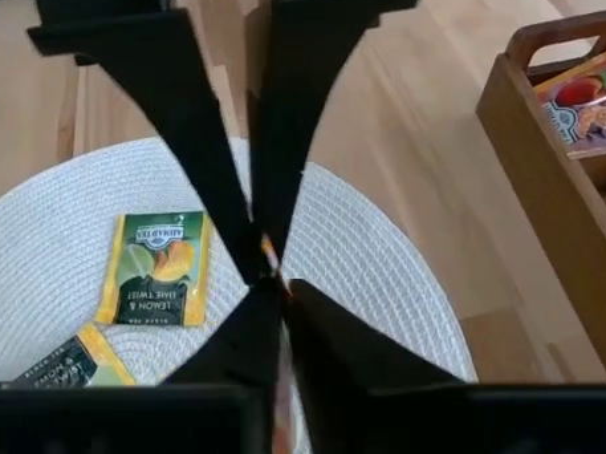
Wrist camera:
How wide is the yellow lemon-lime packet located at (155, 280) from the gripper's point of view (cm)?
6.4
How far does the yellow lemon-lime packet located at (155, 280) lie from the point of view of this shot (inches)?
10.4
